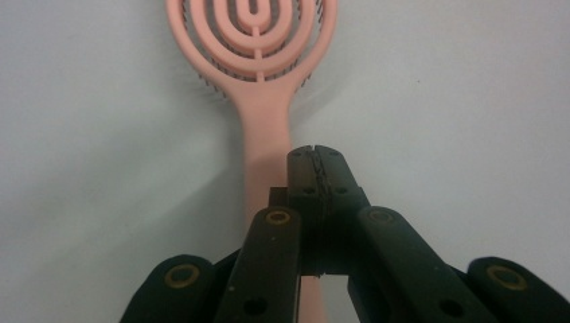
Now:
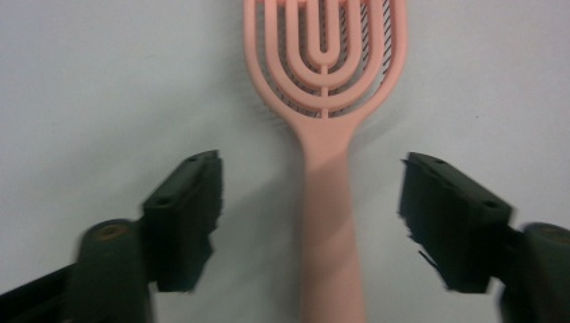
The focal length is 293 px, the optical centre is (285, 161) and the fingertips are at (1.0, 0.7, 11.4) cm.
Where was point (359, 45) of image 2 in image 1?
[289, 2]
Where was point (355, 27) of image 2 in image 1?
out of view
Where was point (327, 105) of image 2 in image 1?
[262, 68]
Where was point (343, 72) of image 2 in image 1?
[276, 31]
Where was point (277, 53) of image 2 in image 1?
[204, 16]
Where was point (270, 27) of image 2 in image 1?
out of view
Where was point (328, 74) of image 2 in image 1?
[260, 36]
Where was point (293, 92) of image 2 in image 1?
[225, 55]
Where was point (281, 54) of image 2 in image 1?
[209, 18]
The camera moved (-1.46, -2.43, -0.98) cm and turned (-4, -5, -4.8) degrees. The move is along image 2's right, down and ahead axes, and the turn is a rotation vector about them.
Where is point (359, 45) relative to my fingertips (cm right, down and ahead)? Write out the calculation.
In image 1: (289, 2)
Lens distortion: small
Corrected for the turn = (289, 2) rotated by (4, 5, 4.8) degrees = (330, -25)
Disparity in y = -25 - 45 = -70 px
Pixels from centre = -25 - 161 = -186 px
Depth = (focal length · move down - pixels from centre · move ahead) / disparity = (293 · (-2.43) - (-186) · (-0.98)) / (-70) = (-711.99 - 182.28) / (-70) = -894.27 / (-70) = 12.8 cm
Right of the camera = (x - centre x) · depth / focal length = (359 - 285) · 12.8 / 293 = 3.2 cm
Down from the camera = (y - centre y) · depth / focal length = (45 - 161) · 12.8 / 293 = -5.1 cm
Offset = (right, down, depth) - fingertips = (3.2, -5.1, 12.8) - (1.0, 0.7, 11.4) = (2.2, -5.8, 1.4) cm
Between the fingers? no
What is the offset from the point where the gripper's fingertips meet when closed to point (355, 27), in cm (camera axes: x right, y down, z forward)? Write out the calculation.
In image 1: out of view, so can't triangulate
Depth ≈ 13.4 cm
Right of the camera = (x - centre x) · depth / focal length = (355 - 285) · 13.4 / 293 = 3.2 cm
Down from the camera = (y - centre y) · depth / focal length = (27 - 161) · 13.4 / 293 = -6.1 cm
Offset = (right, down, depth) - fingertips = (3.2, -6.1, 13.4) - (1.0, 0.7, 11.4) = (2.2, -6.8, 2.0) cm
Between the fingers? no
